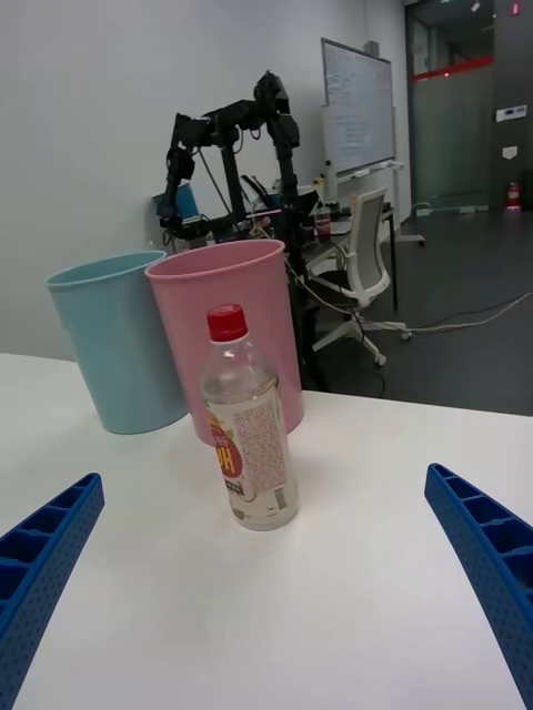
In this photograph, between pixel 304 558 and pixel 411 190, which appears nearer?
pixel 304 558

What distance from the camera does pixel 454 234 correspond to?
4.977 metres

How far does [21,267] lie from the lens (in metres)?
1.590

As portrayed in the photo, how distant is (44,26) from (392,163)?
11.690 feet

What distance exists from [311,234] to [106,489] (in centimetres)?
198.4

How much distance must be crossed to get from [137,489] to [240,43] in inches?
117.69

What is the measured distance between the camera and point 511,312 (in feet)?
9.104

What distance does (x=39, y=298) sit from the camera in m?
1.657

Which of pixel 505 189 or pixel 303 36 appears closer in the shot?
pixel 303 36

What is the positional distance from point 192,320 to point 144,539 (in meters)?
0.223

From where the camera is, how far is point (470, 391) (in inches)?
80.48

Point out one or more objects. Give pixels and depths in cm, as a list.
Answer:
- bottle (248,426): 36.1 cm
- pink bin (258,300): 45.8 cm

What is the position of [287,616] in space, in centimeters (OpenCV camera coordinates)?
(1.9, 19.3, 32.3)

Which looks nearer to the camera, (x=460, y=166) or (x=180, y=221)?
(x=180, y=221)

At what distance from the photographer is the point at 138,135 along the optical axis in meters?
2.017

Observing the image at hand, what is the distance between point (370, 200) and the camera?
2.199 meters

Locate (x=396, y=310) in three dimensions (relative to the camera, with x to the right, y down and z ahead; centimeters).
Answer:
(97.1, -35.0, 313.8)

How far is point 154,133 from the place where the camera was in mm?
2103
